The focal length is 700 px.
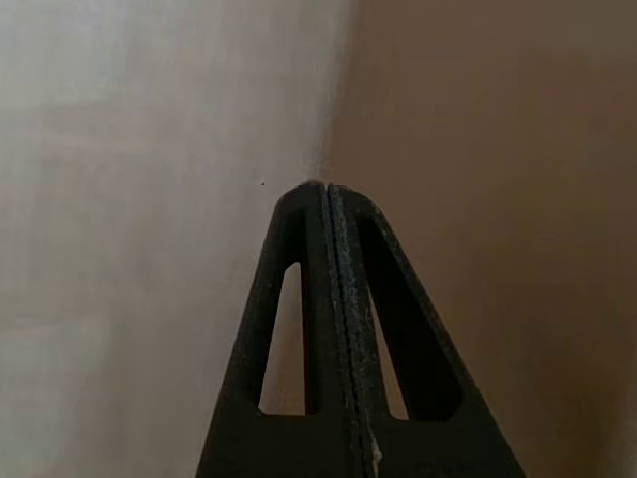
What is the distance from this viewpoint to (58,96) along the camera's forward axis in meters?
0.184

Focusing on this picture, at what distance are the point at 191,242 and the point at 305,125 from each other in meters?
0.049

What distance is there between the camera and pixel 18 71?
17.8 centimetres

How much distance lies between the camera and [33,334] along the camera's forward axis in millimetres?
200

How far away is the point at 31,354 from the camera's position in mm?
201

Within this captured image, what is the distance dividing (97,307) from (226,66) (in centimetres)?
8.0

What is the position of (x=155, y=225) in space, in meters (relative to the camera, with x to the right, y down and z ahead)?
(-0.049, -0.004, 0.204)

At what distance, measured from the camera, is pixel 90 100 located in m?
0.187

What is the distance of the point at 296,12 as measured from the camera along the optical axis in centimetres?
19.9

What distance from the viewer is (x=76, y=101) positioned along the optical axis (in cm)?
18.6

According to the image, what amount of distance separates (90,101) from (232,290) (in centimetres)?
7.2

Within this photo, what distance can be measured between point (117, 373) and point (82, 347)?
0.014 m

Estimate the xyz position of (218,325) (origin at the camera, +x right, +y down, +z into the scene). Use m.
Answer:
(-0.032, 0.027, 0.220)

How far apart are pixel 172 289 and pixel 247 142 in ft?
0.166

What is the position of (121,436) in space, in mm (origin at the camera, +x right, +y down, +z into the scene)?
(-64, 64, 220)

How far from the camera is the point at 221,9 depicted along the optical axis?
192mm

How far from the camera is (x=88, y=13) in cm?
18.0

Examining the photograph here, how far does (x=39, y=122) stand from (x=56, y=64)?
16 millimetres
